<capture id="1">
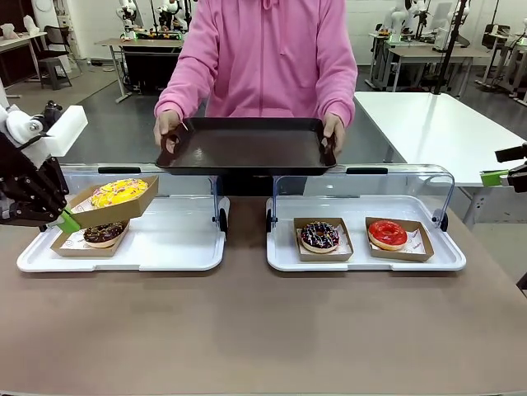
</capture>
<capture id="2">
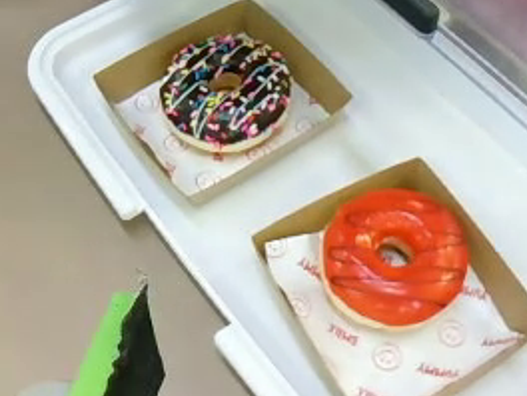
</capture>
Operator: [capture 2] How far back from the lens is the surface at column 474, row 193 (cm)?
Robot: roughly 49.3 cm
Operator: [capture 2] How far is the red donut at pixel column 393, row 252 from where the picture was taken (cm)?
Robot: roughly 44.6 cm
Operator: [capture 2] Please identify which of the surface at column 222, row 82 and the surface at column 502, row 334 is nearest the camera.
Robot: the surface at column 502, row 334
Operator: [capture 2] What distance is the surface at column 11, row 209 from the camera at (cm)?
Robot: roughly 49.3 cm
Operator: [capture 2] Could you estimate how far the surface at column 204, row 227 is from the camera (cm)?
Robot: roughly 47.7 cm
